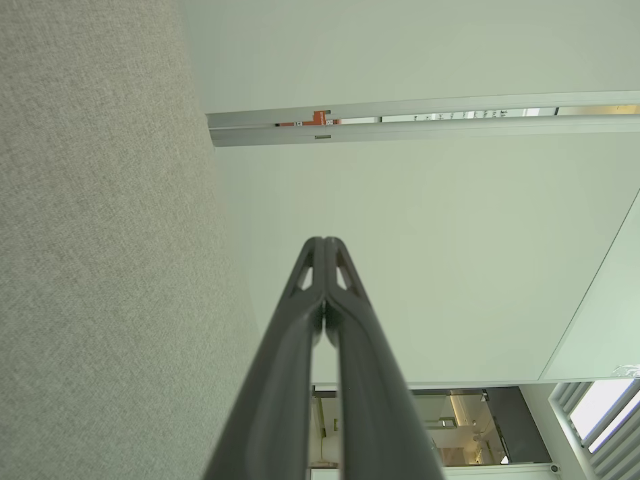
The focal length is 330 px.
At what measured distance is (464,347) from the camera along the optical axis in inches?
41.41

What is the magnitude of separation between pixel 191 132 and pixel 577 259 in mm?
959

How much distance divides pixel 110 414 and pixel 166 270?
0.346 ft

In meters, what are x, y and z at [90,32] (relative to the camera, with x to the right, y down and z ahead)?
(-0.134, -0.122, 0.181)

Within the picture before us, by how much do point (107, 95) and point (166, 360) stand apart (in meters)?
0.196

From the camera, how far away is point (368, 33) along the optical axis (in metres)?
0.593

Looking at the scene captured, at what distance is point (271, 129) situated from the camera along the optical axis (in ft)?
2.322

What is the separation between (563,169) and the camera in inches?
27.98

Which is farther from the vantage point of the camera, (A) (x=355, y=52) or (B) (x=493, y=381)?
(B) (x=493, y=381)

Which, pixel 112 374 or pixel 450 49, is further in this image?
pixel 450 49

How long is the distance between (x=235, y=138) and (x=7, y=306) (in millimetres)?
640

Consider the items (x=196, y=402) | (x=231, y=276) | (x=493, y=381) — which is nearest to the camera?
(x=196, y=402)

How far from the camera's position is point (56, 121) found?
0.159 meters

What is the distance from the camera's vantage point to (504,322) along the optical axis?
3.221ft

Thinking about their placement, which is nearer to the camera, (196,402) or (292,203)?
(196,402)

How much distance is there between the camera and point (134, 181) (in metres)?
0.221

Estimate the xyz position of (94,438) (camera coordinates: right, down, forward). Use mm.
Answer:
(-130, 115, 185)

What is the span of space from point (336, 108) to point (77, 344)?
0.625 m

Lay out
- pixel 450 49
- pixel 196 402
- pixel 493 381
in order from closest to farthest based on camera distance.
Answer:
pixel 196 402 → pixel 450 49 → pixel 493 381

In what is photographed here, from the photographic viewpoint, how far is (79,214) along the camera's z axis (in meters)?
0.174

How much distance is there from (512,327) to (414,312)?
0.303 m

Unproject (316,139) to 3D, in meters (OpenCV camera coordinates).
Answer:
(-0.007, -0.221, 0.714)

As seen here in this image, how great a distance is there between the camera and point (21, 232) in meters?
0.143
